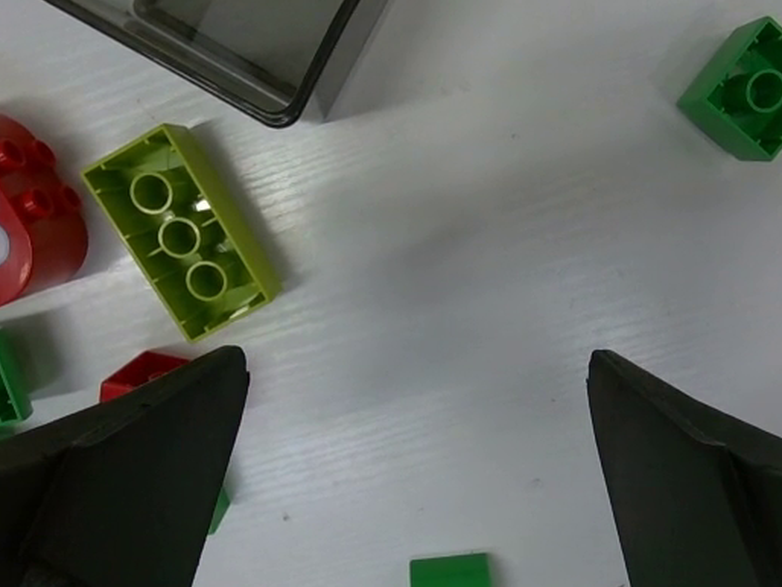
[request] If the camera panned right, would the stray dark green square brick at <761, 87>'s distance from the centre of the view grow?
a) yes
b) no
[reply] b
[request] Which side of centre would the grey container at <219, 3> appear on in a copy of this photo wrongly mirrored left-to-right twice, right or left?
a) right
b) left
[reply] b
